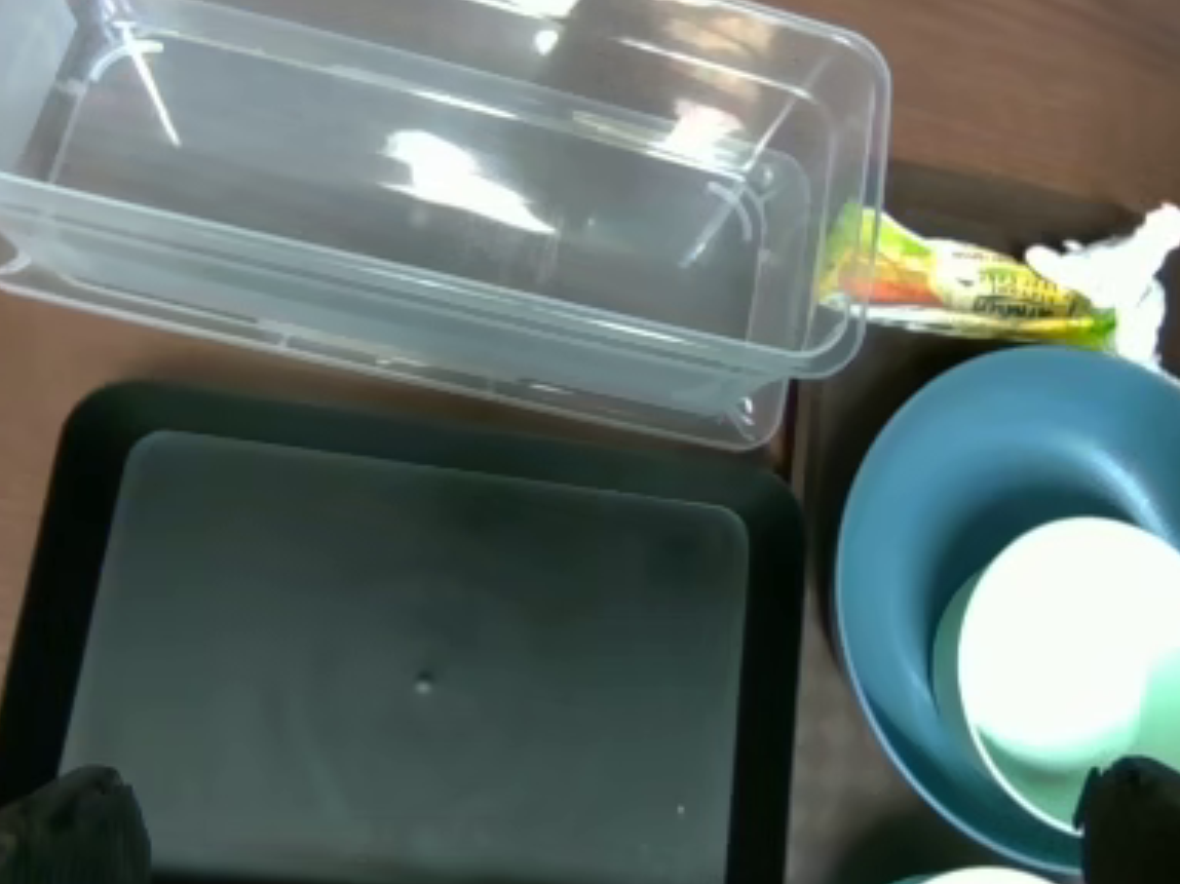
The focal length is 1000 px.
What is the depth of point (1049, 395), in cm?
41.9
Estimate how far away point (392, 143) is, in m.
0.42
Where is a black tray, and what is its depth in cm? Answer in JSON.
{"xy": [408, 642], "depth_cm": 38.4}
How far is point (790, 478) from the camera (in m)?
0.42
